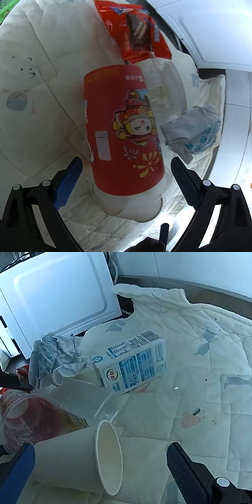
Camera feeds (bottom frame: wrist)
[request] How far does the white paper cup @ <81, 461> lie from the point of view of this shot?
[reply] About 145 millimeters.
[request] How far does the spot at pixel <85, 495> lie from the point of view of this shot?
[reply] About 173 millimeters.
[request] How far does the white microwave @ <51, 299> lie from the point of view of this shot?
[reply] About 401 millimeters.
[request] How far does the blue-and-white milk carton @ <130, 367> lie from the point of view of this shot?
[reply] About 268 millimeters.
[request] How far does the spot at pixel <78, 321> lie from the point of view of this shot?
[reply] About 466 millimeters.
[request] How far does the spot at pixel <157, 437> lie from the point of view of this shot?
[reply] About 219 millimeters.
